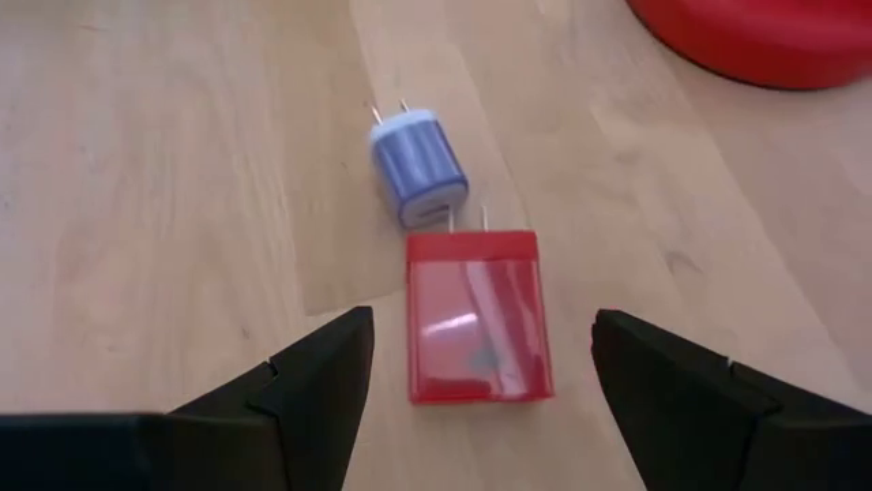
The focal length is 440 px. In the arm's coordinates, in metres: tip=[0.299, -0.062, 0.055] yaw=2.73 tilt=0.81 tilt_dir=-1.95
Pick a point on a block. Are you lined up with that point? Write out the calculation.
Block: at (478, 332)
Where the gripper would land if lowered straight down: (476, 346)
Gap right in the picture ≈ 0.001 m
Gap up in the picture ≈ 0.004 m
Picture right, in the arm's axes = (cos(yaw), sin(yaw)) = (cos(2.73), sin(2.73)) = (-0.916, 0.400)
Picture up, in the arm's axes = (-sin(yaw), cos(yaw)) = (-0.400, -0.916)
Move = gap right * picture right + gap up * picture up = 0.001 * (-0.916, 0.400) + 0.004 * (-0.400, -0.916) = (-0.003, -0.003) m
Target = tip + move = (0.299, -0.062) + (-0.003, -0.003) = (0.296, -0.065) m
Length of the move = sqrt((-0.003)^2 + (-0.003)^2) = 0.004 m
Lined up (within 0.02 m)? 0.004 < 0.02, so yes
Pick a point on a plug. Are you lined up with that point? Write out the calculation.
Plug: at (418, 169)
Where the gripper would land if lowered straight down: (476, 346)
Gap right in the picture ≈ -0.018 m
Gap up in the picture ≈ 0.062 m
Picture right, in the arm's axes = (cos(yaw), sin(yaw)) = (cos(2.73), sin(2.73)) = (-0.916, 0.400)
Picture up, in the arm's axes = (-sin(yaw), cos(yaw)) = (-0.400, -0.916)
Move = gap right * picture right + gap up * picture up = -0.018 * (-0.916, 0.400) + 0.062 * (-0.400, -0.916) = (-0.008, -0.064) m
Target = tip + move = (0.299, -0.062) + (-0.008, -0.064) = (0.291, -0.126) m
Length of the move = sqrt((-0.008)^2 + (-0.064)^2) = 0.064 m
Lined up (within 0.02 m)? 0.064 >= 0.02, so no
